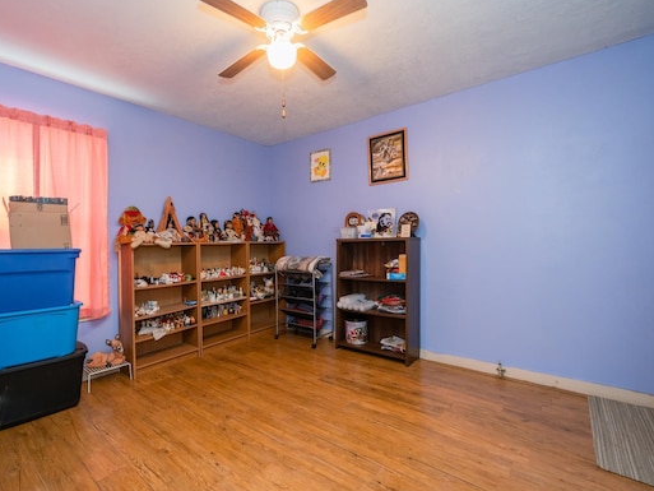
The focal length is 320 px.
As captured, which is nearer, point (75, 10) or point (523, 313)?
point (75, 10)

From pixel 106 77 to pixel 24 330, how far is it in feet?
6.81

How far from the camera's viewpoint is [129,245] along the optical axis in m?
2.80

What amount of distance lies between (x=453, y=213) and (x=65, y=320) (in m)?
3.41

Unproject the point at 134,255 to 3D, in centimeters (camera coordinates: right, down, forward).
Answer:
(-192, 10, 300)

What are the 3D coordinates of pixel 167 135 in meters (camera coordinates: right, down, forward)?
(-1.76, -1.20, 3.39)

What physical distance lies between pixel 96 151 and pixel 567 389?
14.6 feet

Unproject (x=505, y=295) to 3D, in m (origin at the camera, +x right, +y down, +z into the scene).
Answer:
(1.56, 0.45, 3.01)

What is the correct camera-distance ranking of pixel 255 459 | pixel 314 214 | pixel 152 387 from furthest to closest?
pixel 314 214, pixel 152 387, pixel 255 459

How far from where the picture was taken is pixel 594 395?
261cm

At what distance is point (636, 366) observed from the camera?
8.24 ft

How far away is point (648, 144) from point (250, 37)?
9.45 feet

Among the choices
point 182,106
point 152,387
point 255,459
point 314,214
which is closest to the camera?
point 255,459

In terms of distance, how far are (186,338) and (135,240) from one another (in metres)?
1.34

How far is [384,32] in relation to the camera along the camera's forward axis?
2237 mm

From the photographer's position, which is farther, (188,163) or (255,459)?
(188,163)

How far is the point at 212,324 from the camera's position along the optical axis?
373cm

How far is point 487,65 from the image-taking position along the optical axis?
2765mm

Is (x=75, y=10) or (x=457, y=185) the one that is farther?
(x=457, y=185)

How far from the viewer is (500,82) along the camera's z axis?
3.02 metres

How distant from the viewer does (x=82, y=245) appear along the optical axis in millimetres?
2604

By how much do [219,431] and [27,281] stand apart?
1.65 metres

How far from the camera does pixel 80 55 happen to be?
7.32ft
